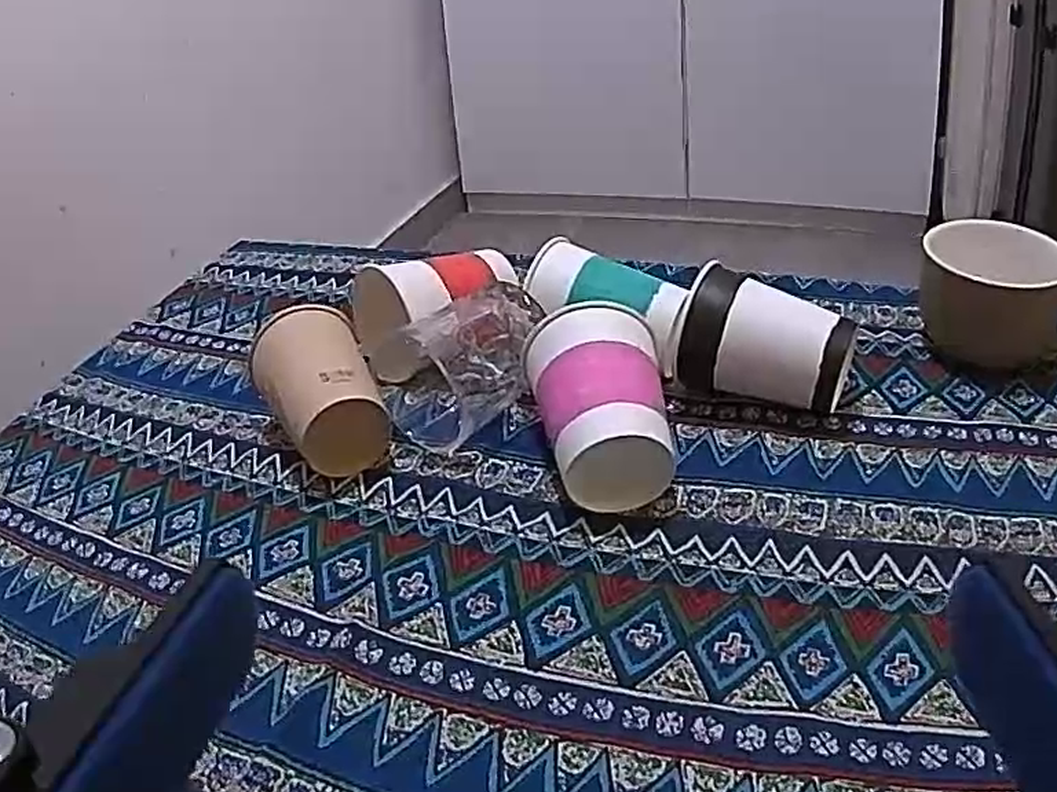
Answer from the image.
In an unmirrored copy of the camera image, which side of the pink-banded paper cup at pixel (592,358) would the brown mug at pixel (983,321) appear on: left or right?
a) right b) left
a
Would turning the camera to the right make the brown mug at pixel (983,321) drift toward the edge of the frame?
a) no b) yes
a
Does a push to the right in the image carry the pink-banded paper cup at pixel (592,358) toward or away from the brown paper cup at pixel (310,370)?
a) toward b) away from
b
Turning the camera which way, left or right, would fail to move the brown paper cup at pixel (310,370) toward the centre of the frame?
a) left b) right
b
